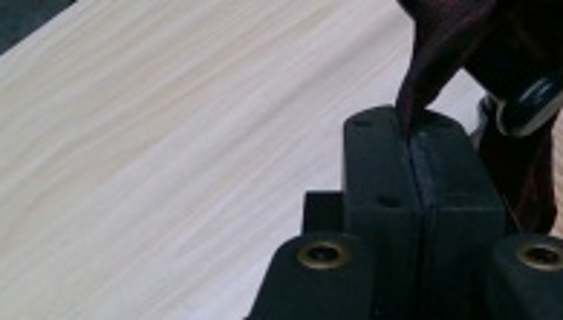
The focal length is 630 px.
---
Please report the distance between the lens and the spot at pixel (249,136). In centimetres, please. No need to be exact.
Approx. 32 centimeters.
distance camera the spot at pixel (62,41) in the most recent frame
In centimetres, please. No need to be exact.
Approx. 38 centimeters.
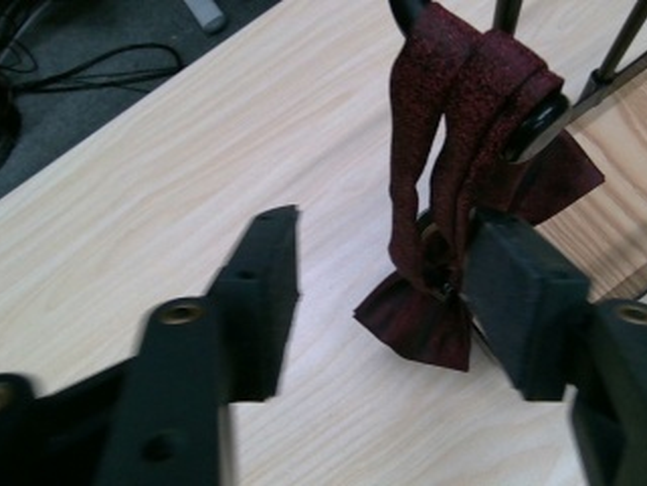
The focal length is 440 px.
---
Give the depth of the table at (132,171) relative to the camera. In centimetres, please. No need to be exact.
Approx. 34 centimeters.
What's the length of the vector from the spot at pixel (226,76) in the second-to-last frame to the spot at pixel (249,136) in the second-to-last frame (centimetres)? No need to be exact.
Approx. 4 centimeters.
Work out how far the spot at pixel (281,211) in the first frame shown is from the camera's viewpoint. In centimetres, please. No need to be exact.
Approx. 30 centimeters.
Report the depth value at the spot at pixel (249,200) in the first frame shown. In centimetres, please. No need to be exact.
Approx. 31 centimeters.
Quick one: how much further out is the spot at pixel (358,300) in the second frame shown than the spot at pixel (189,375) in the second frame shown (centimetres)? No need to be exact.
Approx. 19 centimeters.
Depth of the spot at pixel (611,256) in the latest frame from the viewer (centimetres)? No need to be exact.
Approx. 22 centimeters.
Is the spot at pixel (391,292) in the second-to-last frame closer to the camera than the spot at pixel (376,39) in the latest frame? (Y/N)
Y.
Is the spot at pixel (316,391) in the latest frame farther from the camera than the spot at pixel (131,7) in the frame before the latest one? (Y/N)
N.
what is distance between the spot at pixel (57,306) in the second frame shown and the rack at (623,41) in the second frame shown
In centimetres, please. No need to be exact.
Approx. 37 centimeters.
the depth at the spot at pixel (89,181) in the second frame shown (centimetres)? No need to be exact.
Approx. 34 centimeters.
